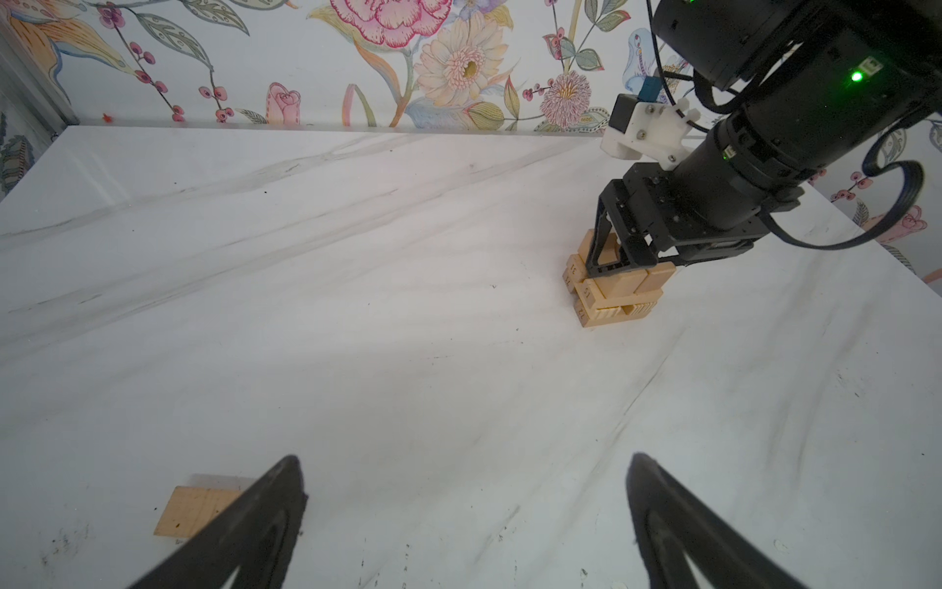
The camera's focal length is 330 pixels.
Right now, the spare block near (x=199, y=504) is 8.6 inches from the gripper tips.
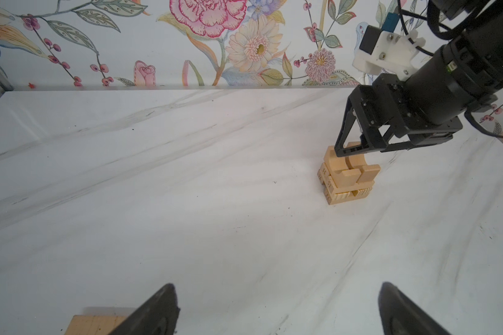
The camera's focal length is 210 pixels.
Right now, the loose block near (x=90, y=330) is 9.6 inches from the gripper tips.
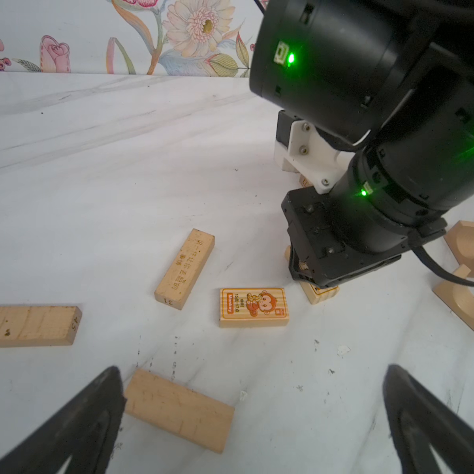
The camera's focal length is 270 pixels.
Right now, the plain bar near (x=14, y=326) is 8.0 inches from the gripper tips.
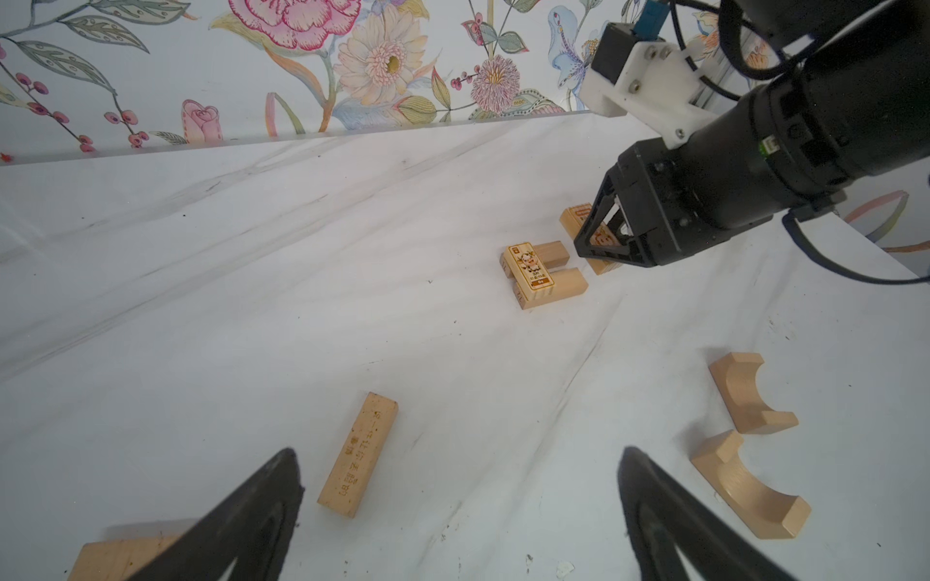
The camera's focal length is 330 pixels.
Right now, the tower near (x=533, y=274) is 10.0 inches from the gripper tips.
